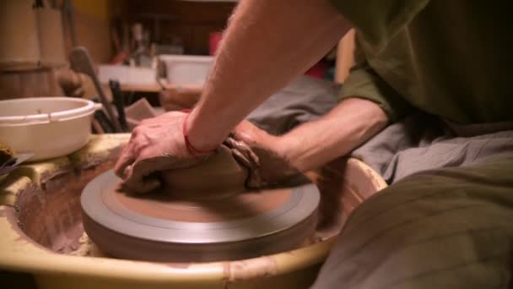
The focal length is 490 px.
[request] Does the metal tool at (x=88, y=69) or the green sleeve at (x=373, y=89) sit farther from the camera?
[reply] the metal tool
